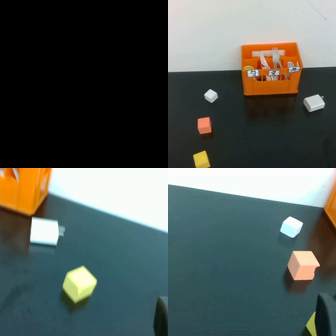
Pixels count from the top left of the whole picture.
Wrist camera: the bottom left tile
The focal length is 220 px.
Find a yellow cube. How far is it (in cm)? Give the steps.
Location: (79, 282)
Edges: (66, 294), (91, 273)
Span in the image = √((91 − 66)² + (294 − 273)²) = 33 px
Physical span ≈ 5.4 cm
Distance = focal length × physical span ÷ span in the image = 220 × 5.4 ÷ 33 = 36.0 cm
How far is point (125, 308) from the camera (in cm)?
38.9
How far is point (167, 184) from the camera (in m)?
0.571
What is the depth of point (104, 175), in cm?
57.0
